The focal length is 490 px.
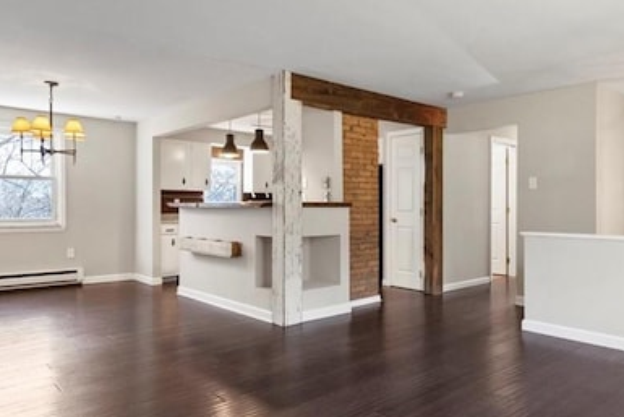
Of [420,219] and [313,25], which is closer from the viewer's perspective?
[313,25]

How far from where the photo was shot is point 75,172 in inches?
287

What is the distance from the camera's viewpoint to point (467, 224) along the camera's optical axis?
270 inches

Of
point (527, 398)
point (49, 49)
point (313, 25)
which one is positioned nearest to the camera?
point (527, 398)

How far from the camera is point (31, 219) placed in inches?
274

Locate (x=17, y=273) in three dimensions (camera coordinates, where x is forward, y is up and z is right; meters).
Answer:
(6.81, -0.87, -3.97)

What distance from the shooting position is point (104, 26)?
11.7 ft

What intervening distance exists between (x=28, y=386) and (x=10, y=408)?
0.34 metres

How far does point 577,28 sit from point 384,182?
12.9 feet

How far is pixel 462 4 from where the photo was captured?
9.98ft

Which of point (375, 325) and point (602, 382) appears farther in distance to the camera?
point (375, 325)

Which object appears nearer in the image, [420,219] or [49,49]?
[49,49]

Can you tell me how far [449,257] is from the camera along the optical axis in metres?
6.56

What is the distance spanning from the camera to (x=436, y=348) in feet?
13.1

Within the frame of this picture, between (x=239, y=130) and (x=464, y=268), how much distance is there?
4398mm

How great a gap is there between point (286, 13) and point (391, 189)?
164 inches

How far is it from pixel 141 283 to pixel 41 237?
1.50 m

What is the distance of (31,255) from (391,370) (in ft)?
18.6

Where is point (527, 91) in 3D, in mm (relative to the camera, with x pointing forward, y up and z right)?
(5405, 1322, 2447)

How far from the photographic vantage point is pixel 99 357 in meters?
3.86

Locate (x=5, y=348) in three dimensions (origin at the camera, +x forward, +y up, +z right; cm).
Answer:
(413, -114, -250)

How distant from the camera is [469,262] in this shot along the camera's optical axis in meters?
6.87

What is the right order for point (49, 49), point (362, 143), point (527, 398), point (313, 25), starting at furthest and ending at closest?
point (362, 143), point (49, 49), point (313, 25), point (527, 398)
